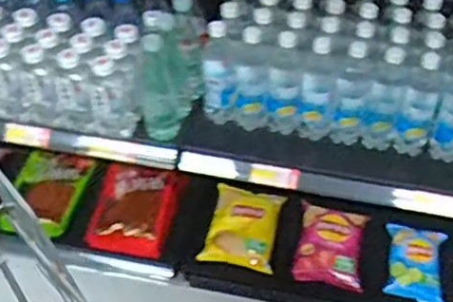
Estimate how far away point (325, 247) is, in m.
1.425
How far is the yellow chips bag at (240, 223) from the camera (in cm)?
148.0
